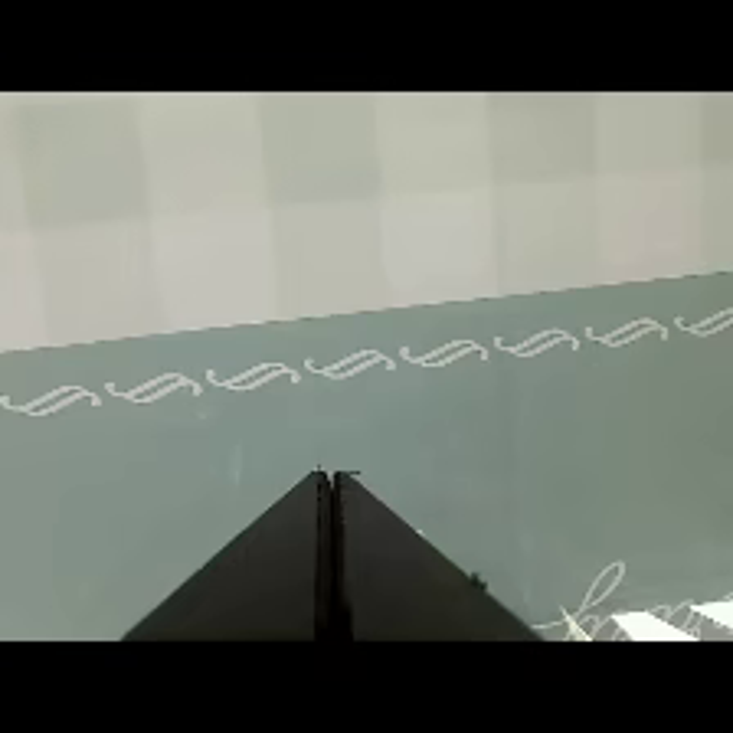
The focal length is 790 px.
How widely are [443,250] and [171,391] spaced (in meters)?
0.111

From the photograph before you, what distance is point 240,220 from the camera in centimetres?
27.5

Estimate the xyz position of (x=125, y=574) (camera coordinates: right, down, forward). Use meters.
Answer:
(-0.080, 0.073, 0.294)

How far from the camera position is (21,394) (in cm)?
27.7

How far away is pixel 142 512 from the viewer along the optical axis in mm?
290

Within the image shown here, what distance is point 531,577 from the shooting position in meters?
0.315

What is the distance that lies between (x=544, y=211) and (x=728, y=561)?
16.6cm

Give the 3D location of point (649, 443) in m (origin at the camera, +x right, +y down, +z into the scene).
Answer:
(0.122, 0.025, 0.311)

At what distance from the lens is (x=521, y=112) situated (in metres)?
0.280

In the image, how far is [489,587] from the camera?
0.314 m

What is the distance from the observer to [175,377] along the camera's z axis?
0.282m

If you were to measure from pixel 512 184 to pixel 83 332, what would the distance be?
162mm

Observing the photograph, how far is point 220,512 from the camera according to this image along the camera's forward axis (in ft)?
0.963

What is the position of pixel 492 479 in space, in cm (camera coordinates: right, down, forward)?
(5.9, 3.9, 30.5)

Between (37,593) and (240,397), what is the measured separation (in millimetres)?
105

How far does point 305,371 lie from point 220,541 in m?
0.072

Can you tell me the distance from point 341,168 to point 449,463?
0.117 m

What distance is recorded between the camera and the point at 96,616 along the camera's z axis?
29.5 centimetres
